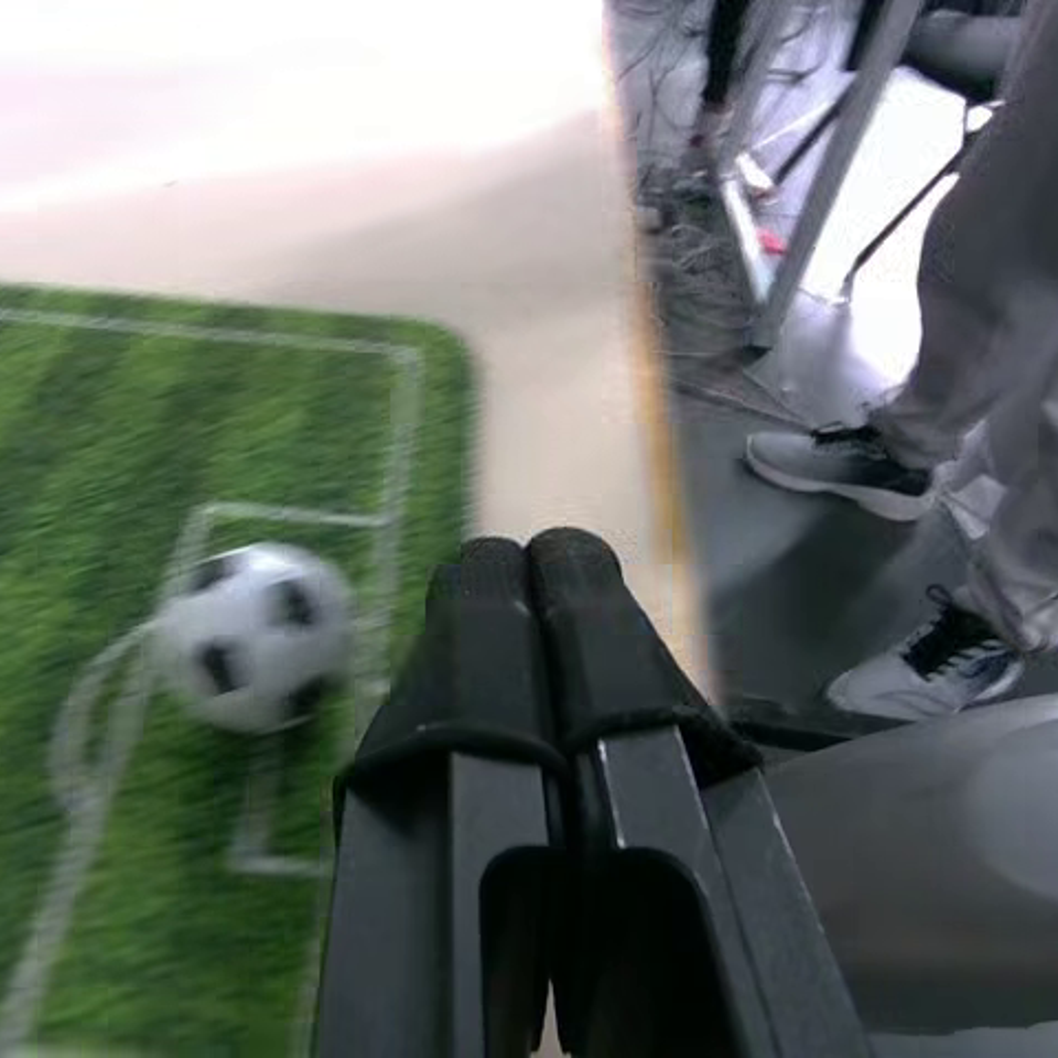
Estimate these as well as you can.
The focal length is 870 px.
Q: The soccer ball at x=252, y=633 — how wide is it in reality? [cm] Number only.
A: 2.5
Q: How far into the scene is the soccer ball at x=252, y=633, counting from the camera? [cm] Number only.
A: 10.8
